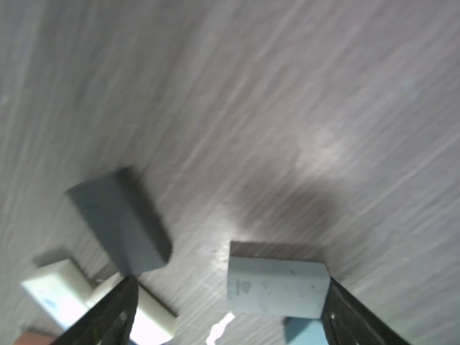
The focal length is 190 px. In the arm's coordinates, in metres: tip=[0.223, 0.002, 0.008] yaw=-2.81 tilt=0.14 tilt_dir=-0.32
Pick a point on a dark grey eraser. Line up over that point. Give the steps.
Dark grey eraser: at (117, 212)
Spot straight below the gripper: (233, 284)
Gap right in the picture ≈ -0.049 m
Gap up in the picture ≈ 0.038 m
Picture right, in the arm's axes = (cos(yaw), sin(yaw)) = (cos(-2.81), sin(-2.81)) = (-0.946, -0.326)
Picture up, in the arm's axes = (-sin(yaw), cos(yaw)) = (0.326, -0.946)
Move = gap right * picture right + gap up * picture up = -0.049 * (-0.946, -0.326) + 0.038 * (0.326, -0.946) = (0.059, -0.020) m
Goal = tip + move = (0.223, 0.002) + (0.059, -0.020) = (0.282, -0.018) m
Distance to move = sqrt(0.059^2 + (-0.020)^2) = 0.062 m
Already lined up (within 0.02 m)? 0.062 >= 0.02, so no
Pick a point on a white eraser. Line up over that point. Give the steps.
White eraser: at (153, 327)
Spot straight below the gripper: (233, 284)
Gap right in the picture ≈ -0.042 m
Gap up in the picture ≈ -0.027 m
Picture right, in the arm's axes = (cos(yaw), sin(yaw)) = (cos(-2.81), sin(-2.81)) = (-0.946, -0.326)
Picture up, in the arm's axes = (-sin(yaw), cos(yaw)) = (0.326, -0.946)
Move = gap right * picture right + gap up * picture up = -0.042 * (-0.946, -0.326) + (-0.027) * (0.326, -0.946) = (0.031, 0.039) m
Goal = tip + move = (0.223, 0.002) + (0.031, 0.039) = (0.254, 0.041) m
Distance to move = sqrt(0.031^2 + 0.039^2) = 0.050 m
Already lined up (within 0.02 m)? 0.050 >= 0.02, so no
